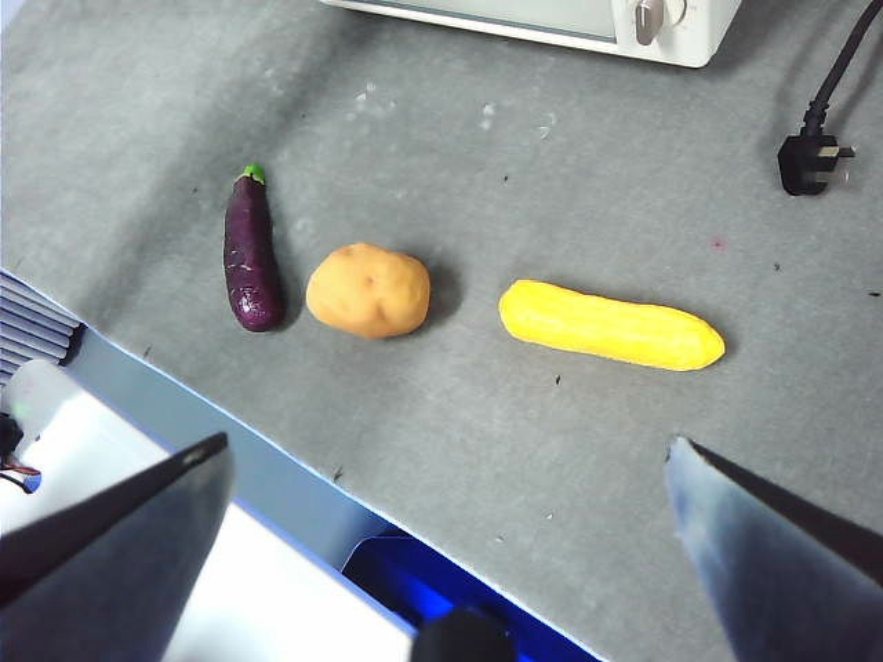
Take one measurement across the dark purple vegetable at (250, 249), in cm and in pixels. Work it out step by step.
Actual size ≈ 3.8 cm
Edges: (223, 254), (272, 246)
Size in pixels = √((272 − 223)² + (254 − 246)²) = 50 px
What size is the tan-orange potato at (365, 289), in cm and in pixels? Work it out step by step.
Actual size ≈ 8.5 cm
Edges: (312, 273), (428, 309)
Size in pixels = √((428 − 312)² + (309 − 273)²) = 121 px
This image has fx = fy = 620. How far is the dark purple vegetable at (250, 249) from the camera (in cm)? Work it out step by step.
Distance from the camera = focal length × actual size / size in pixels = 620 × 3.8 / 50 = 47.1 cm
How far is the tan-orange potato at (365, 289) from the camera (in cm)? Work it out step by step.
Distance from the camera = focal length × actual size / size in pixels = 620 × 8.5 / 121 = 43.6 cm
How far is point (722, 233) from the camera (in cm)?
39.6
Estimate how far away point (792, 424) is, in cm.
34.4
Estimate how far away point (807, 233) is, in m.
0.38
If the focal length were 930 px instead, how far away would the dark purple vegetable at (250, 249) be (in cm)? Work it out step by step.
Distance from the camera = focal length × actual size / size in pixels = 930 × 3.8 / 50 = 70.7 cm
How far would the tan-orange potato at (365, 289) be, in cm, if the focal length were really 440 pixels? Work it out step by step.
Distance from the camera = focal length × actual size / size in pixels = 440 × 8.5 / 121 = 30.9 cm
